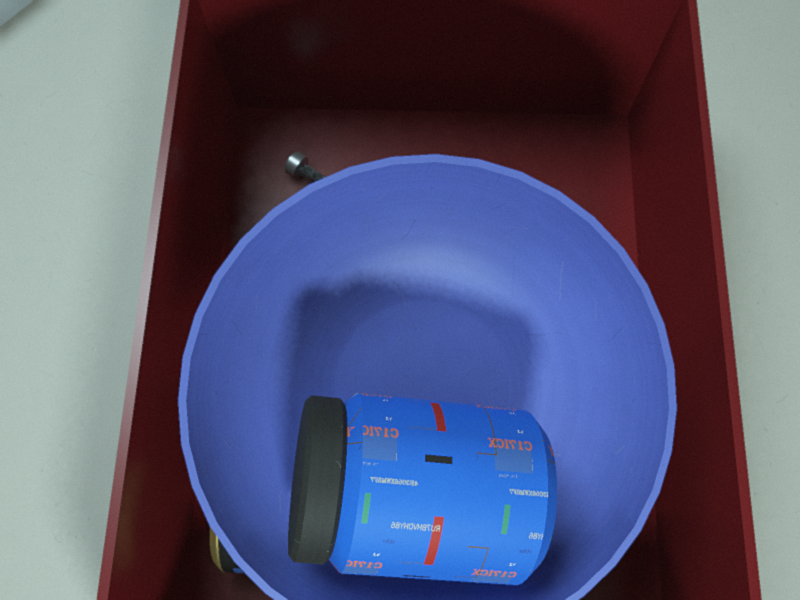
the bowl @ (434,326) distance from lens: 37 cm
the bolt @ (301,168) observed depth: 50 cm
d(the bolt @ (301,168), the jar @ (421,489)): 26 cm
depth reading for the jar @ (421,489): 29 cm
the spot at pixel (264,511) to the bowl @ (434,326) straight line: 11 cm
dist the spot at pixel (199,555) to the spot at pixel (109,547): 12 cm
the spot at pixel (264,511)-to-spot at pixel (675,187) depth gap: 8 cm
